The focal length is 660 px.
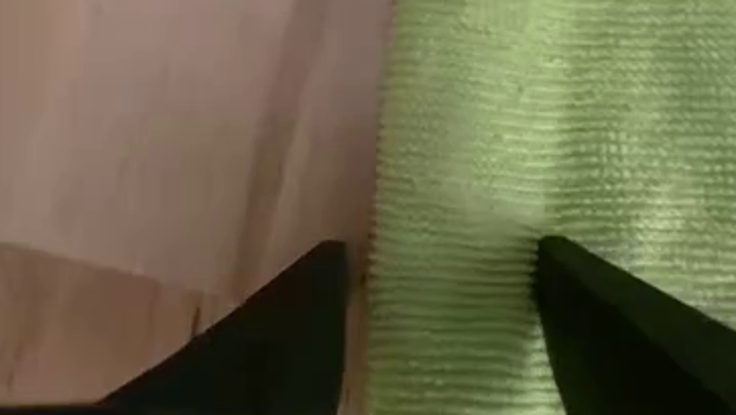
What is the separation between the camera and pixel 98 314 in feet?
0.37

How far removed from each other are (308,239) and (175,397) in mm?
52

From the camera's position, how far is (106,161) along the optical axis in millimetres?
110

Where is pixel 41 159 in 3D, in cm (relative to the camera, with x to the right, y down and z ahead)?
(-5.4, -0.8, 11.1)

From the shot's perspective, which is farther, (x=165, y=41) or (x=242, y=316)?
(x=165, y=41)

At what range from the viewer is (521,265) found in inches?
4.12

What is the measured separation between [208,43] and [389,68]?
3.1cm

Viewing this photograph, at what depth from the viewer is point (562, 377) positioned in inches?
3.75

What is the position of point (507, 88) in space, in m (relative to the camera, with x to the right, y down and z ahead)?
(0.022, -0.019, 0.104)

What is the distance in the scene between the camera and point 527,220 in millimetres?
105

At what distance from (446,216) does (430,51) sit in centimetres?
2.6

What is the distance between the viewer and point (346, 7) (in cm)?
10.9

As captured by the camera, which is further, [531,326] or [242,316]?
[531,326]

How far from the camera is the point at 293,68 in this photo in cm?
10.9

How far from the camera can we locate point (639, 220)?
10.5cm

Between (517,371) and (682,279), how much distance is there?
0.03m

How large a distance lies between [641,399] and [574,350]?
1.8cm

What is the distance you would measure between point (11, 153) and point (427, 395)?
0.08 metres

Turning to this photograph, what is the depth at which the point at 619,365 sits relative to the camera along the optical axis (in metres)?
0.08

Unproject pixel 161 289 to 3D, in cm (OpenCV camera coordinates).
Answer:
(-3.4, 1.3, 11.2)
